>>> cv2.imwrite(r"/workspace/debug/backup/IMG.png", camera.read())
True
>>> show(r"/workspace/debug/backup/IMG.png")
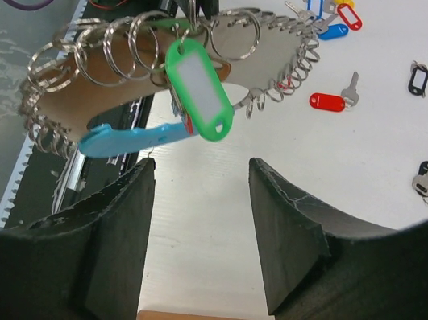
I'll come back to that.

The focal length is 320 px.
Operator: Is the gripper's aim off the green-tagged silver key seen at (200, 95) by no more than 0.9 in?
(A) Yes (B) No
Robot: (B) No
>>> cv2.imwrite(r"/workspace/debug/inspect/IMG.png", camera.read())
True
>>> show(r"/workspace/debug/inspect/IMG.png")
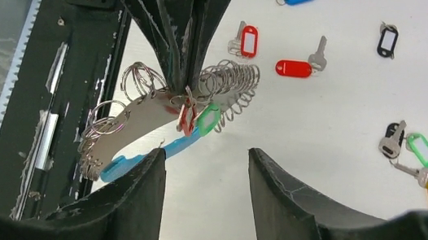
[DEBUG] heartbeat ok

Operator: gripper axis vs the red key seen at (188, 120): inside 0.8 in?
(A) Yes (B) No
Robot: (B) No
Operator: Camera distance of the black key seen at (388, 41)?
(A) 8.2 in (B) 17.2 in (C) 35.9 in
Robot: (B) 17.2 in
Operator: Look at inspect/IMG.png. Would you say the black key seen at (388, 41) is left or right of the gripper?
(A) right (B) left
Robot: (A) right
